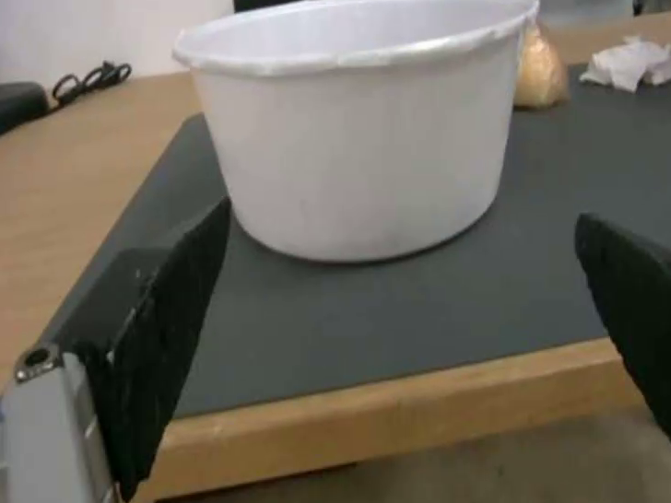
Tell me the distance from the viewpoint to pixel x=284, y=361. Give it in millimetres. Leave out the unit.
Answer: 208
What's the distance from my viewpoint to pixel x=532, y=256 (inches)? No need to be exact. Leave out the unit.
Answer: 10
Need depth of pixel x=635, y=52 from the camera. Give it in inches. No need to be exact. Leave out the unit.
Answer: 17
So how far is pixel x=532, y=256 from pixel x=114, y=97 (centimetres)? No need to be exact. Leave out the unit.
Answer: 63
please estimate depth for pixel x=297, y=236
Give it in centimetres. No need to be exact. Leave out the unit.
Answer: 25
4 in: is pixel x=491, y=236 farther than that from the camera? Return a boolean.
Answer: True
